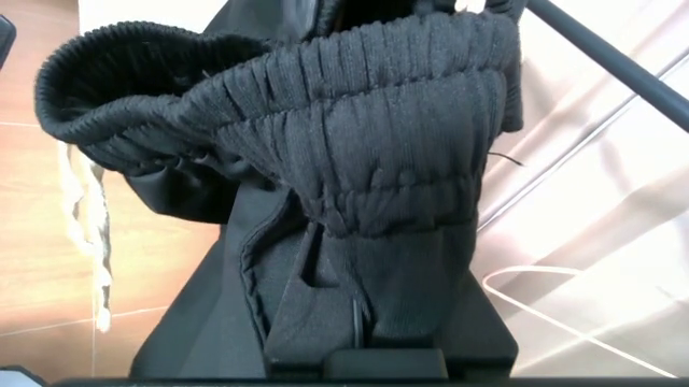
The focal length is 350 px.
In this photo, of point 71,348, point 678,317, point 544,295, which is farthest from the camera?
point 71,348

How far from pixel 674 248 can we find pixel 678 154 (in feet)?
0.49

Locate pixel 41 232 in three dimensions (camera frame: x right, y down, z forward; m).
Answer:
(-0.939, 0.116, 1.074)

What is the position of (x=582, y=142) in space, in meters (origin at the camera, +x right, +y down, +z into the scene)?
(0.459, -0.101, 0.646)

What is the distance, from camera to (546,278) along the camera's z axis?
2.312 ft

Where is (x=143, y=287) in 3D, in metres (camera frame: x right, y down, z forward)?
(-0.659, 0.308, 1.152)

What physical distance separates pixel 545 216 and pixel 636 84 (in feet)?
1.15

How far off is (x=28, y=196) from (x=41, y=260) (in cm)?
23.9

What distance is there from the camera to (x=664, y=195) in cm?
54.4

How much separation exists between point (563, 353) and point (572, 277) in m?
0.18

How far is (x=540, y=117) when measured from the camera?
713mm

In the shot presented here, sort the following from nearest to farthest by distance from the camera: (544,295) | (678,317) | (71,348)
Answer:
1. (678,317)
2. (544,295)
3. (71,348)

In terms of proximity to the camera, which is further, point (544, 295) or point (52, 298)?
point (52, 298)

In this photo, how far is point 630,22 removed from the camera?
0.56 meters

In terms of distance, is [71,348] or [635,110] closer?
[635,110]

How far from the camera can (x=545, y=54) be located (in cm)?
69.3

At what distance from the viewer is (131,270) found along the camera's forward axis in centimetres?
116.3

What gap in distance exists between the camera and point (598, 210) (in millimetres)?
631

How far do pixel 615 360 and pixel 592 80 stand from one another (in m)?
0.51

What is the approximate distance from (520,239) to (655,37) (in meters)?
0.43

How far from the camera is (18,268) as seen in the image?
0.99m

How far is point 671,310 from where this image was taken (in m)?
0.54

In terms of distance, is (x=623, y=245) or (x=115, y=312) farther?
(x=115, y=312)
